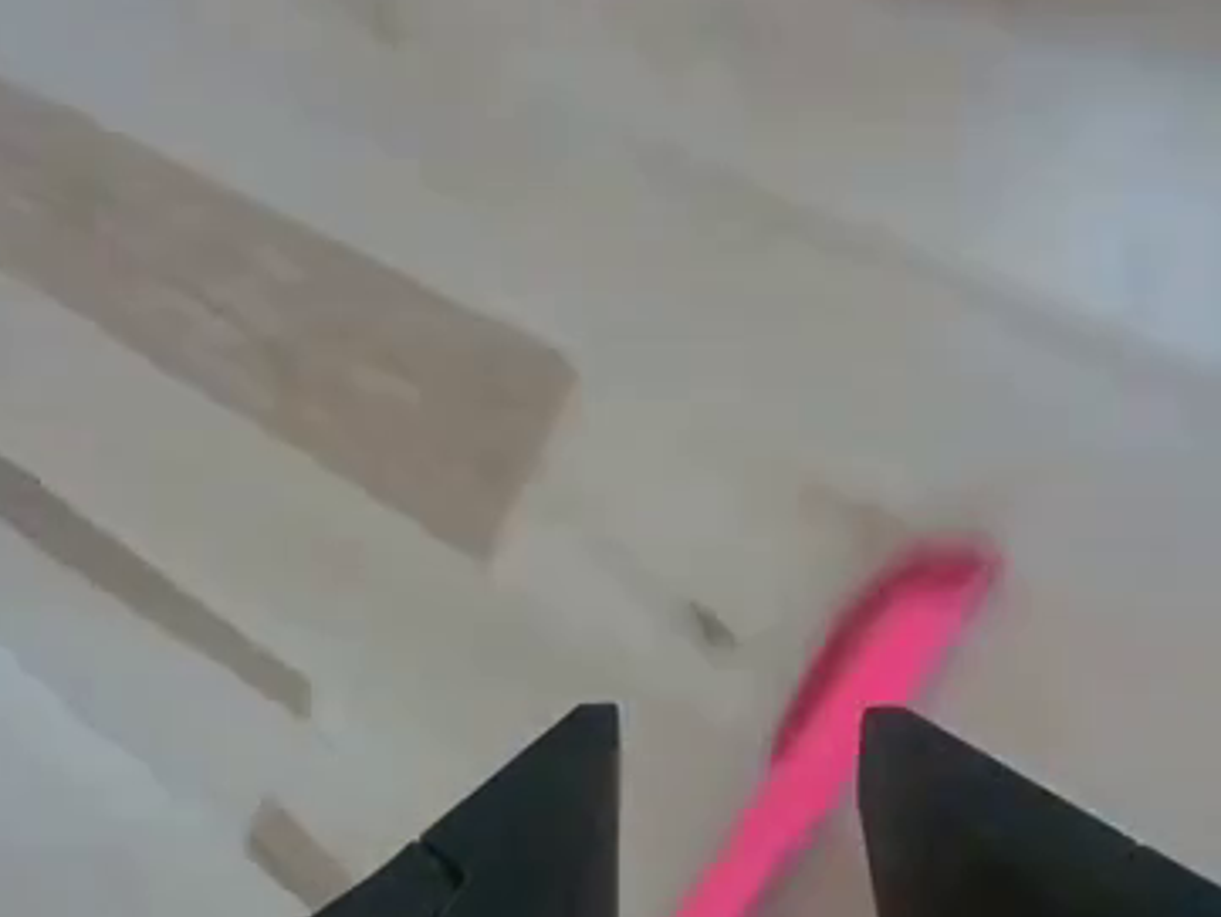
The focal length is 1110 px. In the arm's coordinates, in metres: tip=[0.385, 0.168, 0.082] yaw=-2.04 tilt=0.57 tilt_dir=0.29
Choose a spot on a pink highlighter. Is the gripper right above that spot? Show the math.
Pink highlighter: pixel (901, 624)
Spot straight below the gripper: (911, 683)
Error right in the image ≈ -0.002 m
Error up in the image ≈ 0.010 m
Image right, in the arm's axes = (cos(yaw), sin(yaw)) = (cos(-2.04), sin(-2.04)) = (-0.452, -0.892)
Image up, in the arm's axes = (-sin(yaw), cos(yaw)) = (0.892, -0.452)
Move = error right * image right + error up * image up = -0.002 * (-0.452, -0.892) + 0.010 * (0.892, -0.452) = (0.010, -0.003) m
Goal = tip + move = (0.385, 0.168) + (0.010, -0.003) = (0.395, 0.165) m
Length of the move = sqrt(0.010^2 + (-0.003)^2) = 0.010 m
Lined up (within 0.02 m)? 0.010 < 0.02, so yes
